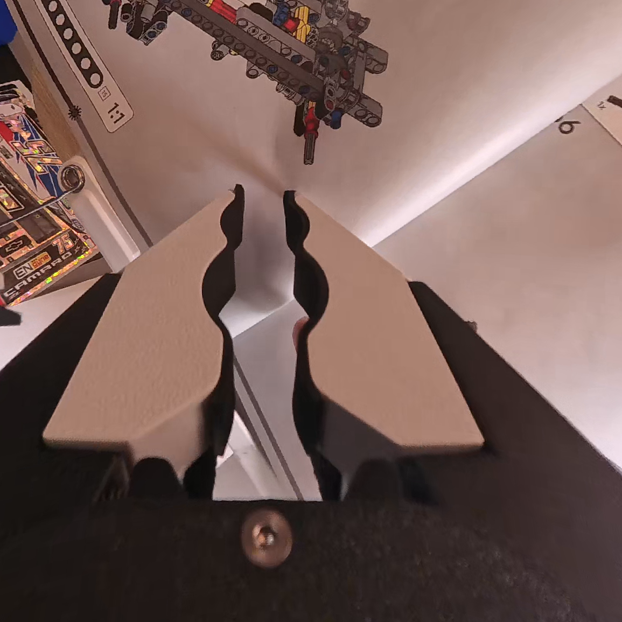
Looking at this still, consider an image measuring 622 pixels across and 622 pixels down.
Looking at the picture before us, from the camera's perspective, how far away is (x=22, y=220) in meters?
0.296

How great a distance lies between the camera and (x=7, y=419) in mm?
66

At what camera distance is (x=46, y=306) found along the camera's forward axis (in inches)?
11.51

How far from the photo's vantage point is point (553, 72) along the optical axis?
0.125 meters

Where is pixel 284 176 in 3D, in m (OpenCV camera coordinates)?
(-0.010, -0.049, 0.148)

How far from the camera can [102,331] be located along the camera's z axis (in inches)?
3.13

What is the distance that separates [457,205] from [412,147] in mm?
26

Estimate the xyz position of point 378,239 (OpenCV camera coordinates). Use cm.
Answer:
(2.2, -2.6, 15.1)

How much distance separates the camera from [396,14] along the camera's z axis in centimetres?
13.0

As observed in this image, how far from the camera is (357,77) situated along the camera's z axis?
0.447 ft

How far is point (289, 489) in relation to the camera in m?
0.175

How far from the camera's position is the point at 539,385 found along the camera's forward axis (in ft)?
0.501

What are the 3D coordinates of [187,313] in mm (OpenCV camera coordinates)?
(-25, 0, 85)
